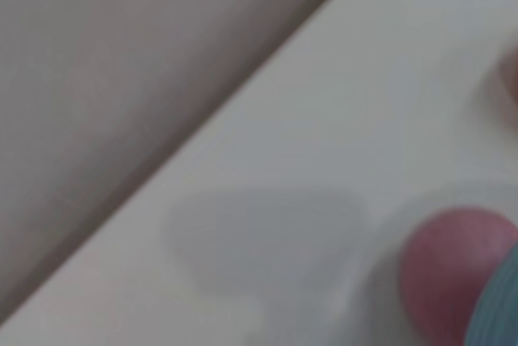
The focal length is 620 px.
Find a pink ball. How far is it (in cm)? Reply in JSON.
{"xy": [453, 270], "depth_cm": 26.4}
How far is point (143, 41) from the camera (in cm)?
32.6
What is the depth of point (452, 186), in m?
0.332
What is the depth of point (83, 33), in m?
0.292
